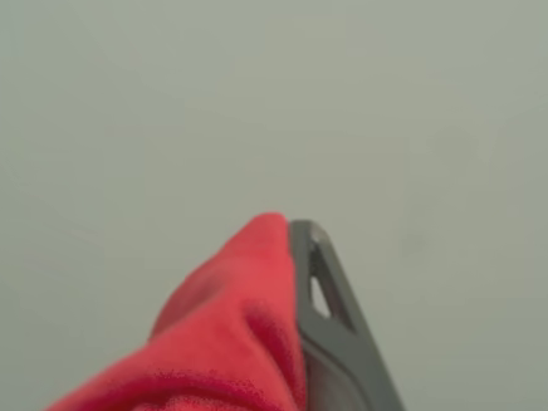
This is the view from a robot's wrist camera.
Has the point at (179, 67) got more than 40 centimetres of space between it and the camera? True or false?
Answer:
true
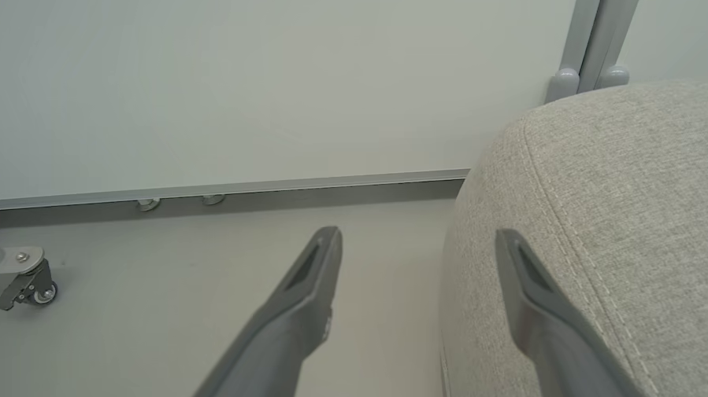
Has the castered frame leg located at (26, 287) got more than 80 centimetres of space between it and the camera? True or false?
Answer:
false
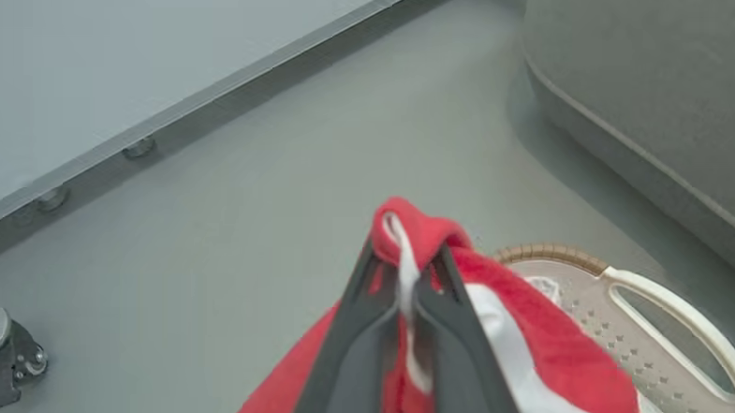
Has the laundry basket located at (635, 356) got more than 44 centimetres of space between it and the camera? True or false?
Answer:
false
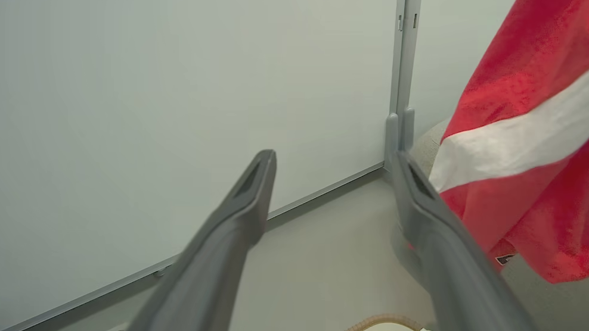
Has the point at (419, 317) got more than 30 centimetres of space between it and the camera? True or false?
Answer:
true
